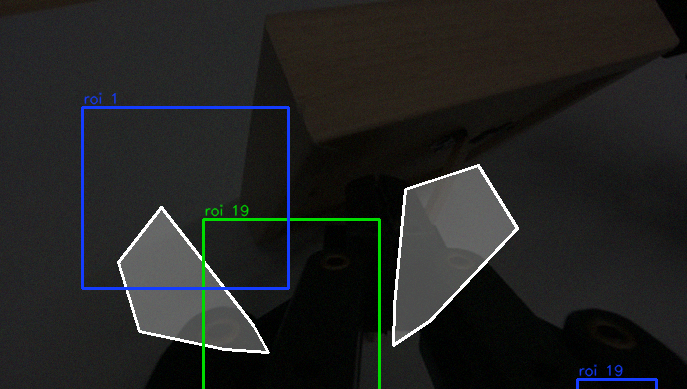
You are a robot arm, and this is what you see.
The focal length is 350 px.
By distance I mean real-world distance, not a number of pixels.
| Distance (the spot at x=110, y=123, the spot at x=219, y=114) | 6.1 centimeters |
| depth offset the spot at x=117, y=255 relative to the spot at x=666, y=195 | -6.9 centimeters |
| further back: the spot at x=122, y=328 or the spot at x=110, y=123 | The spot at x=110, y=123 |
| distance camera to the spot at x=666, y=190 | 22.9 centimeters |
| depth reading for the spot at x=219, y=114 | 22.0 centimeters |
